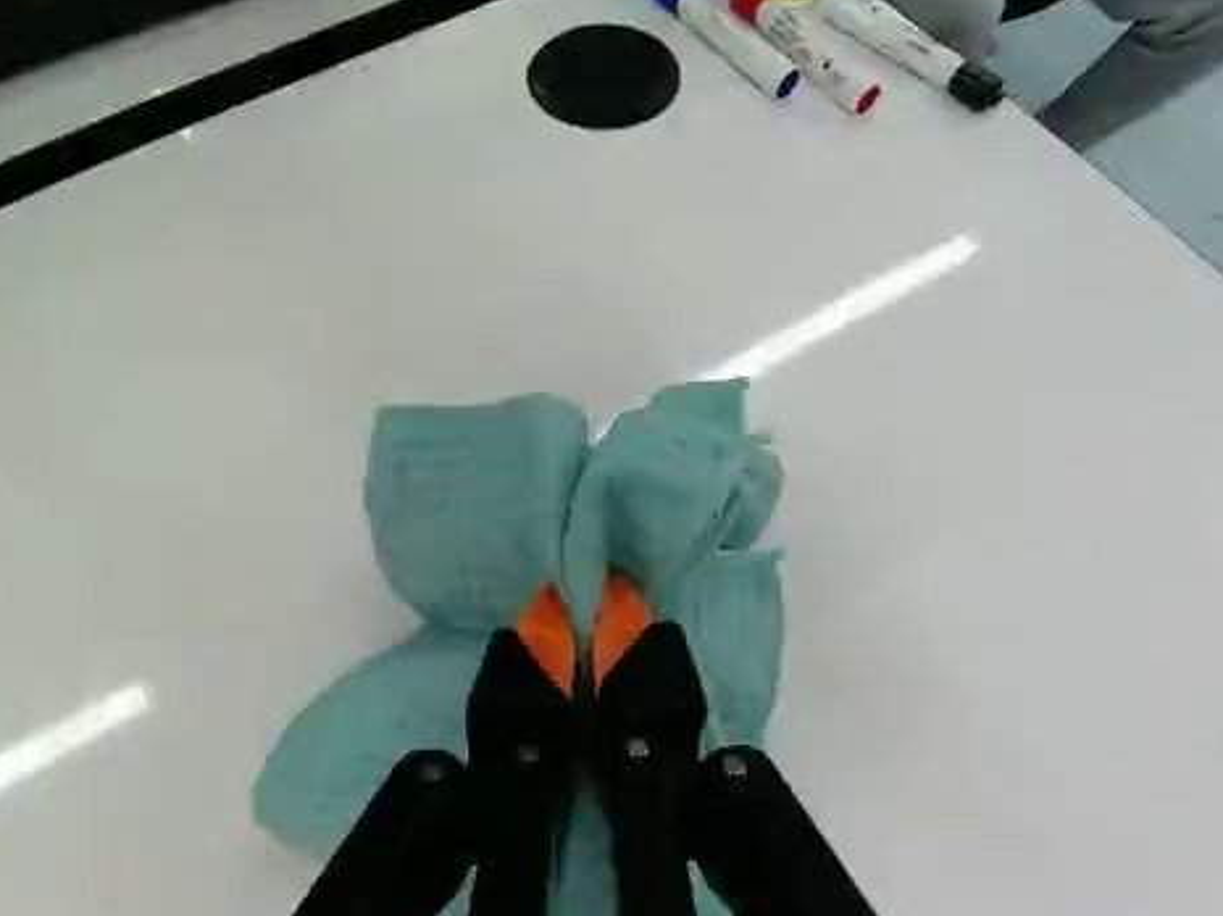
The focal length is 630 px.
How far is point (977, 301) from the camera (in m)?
0.31
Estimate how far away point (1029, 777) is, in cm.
22.9
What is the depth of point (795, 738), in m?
0.24
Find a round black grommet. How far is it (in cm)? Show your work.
Location: (598, 75)
Endpoints: (527, 76), (679, 76)
Apparent span = 679 − 527 = 152 px
Actual span ≈ 9.0 cm
Distance from the camera = focal length × actual span / apparent span = 630 × 9.0 / 152 = 37.3 cm
